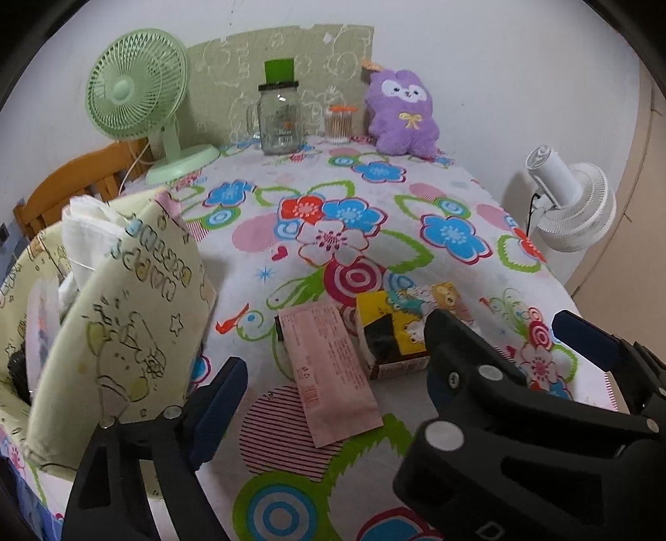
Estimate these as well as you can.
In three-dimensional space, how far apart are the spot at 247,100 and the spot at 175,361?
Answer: 57.2cm
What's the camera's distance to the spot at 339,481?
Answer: 10.6cm
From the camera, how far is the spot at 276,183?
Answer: 32.4cm
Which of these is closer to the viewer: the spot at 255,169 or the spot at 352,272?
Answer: the spot at 352,272
